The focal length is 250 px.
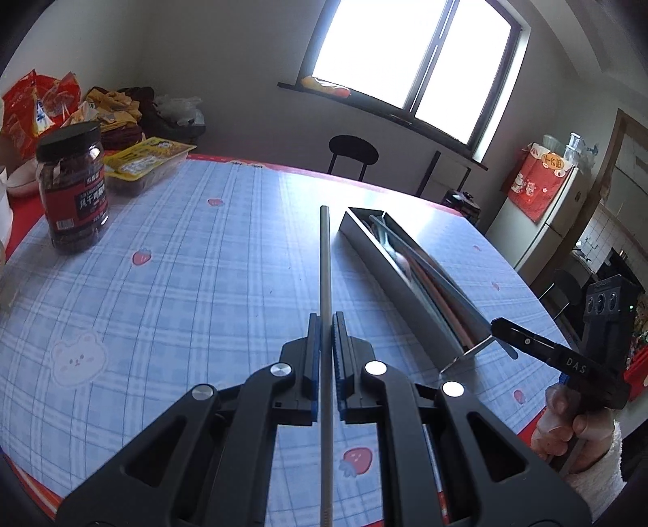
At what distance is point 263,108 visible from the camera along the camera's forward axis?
40.45 inches

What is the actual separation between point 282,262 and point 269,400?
0.241 meters

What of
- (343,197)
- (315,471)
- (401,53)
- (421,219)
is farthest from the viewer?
(401,53)

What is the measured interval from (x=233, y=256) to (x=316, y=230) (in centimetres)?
14.5

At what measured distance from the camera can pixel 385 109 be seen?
4.110 feet

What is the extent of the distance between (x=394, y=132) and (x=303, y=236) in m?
1.221

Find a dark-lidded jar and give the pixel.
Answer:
(73, 187)

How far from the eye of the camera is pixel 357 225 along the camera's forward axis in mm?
355

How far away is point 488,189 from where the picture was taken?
1.662 meters

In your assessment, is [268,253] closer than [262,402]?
No

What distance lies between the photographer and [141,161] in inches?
12.13

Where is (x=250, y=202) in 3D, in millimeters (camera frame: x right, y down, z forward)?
(-119, -93, 387)

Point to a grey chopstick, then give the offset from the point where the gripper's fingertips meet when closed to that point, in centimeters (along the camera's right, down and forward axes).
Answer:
[325, 264], offset (0.1, -3.2, 2.5)

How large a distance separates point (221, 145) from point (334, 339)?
1267 millimetres

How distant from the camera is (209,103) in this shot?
0.933 meters

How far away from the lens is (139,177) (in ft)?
0.894

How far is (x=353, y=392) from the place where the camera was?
74 mm

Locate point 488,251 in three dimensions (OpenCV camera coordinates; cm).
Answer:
(45.8, -2.3, 58.6)

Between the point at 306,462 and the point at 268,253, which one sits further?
the point at 268,253

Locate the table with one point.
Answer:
[182,251]
